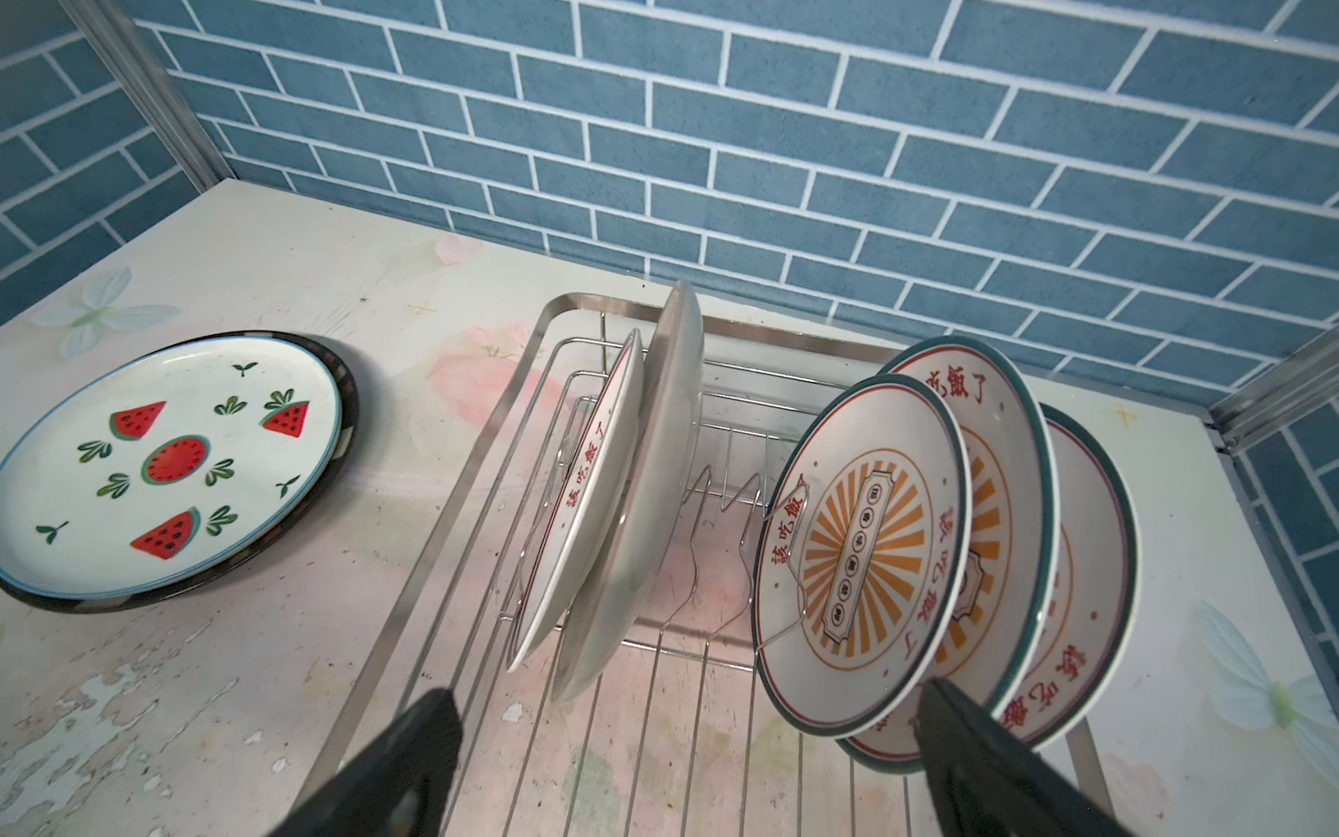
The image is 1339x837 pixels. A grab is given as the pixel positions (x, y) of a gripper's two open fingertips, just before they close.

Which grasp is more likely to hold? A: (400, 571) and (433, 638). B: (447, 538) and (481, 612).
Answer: A

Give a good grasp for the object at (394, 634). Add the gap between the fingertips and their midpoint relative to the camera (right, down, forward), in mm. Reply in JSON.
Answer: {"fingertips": [[374, 638], [448, 578]], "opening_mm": 52, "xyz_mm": [-176, 103, 307]}

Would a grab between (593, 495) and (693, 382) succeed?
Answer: No

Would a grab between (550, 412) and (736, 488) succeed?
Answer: Yes

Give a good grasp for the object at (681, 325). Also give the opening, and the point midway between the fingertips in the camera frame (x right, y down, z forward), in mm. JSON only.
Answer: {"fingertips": [[573, 428], [709, 476]], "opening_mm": 59, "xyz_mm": [-16, 5, 190]}

